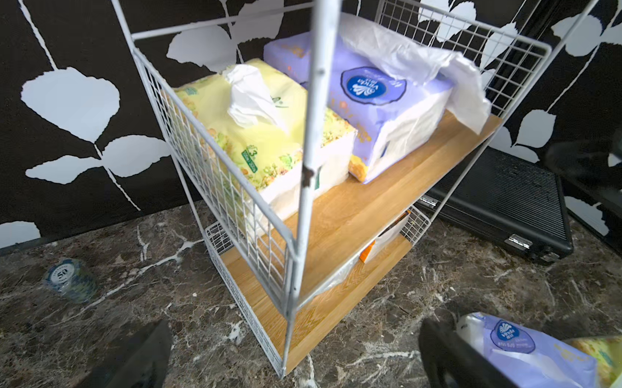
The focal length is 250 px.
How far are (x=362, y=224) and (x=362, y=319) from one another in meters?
0.259

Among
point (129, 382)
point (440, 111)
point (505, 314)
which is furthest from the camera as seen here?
point (505, 314)

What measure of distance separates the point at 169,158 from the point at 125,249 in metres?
0.163

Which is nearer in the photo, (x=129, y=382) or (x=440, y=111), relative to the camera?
(x=129, y=382)

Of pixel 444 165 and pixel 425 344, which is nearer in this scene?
pixel 425 344

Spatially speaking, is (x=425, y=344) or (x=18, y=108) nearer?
(x=425, y=344)

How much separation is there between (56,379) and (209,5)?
1.567 feet

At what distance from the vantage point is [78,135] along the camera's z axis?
1.107 ft

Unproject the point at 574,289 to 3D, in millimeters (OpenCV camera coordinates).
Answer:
(454, 155, 455)

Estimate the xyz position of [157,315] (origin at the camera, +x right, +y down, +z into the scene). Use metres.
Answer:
(-0.224, 0.166, 0.351)

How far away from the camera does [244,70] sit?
188 mm

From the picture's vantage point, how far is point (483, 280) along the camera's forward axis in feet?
1.463

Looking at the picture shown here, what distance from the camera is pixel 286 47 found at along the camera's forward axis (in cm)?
21.2

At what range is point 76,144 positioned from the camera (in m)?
0.345

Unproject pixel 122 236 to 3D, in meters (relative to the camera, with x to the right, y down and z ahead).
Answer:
(-0.330, 0.070, 0.417)

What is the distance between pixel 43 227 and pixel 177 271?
25.2 cm

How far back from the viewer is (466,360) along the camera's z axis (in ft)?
0.248

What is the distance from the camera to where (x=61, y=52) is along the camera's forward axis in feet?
0.892

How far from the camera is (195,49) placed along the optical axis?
1.075ft

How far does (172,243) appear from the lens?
0.421 meters

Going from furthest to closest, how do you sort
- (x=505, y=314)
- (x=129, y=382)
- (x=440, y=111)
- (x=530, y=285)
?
(x=530, y=285) → (x=505, y=314) → (x=440, y=111) → (x=129, y=382)

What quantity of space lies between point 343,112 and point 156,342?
0.502 ft

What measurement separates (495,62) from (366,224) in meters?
0.696
